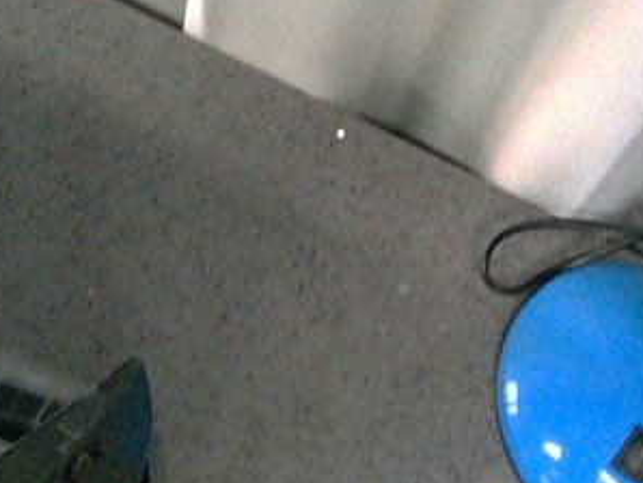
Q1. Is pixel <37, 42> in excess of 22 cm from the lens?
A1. yep

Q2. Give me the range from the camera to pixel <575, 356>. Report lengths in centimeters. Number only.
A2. 36.6

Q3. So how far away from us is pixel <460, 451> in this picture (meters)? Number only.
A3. 0.362

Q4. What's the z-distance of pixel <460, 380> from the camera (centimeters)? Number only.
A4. 37.6

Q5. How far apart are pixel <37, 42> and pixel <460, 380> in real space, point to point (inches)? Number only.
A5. 9.9

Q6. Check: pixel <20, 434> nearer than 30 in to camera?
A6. yep

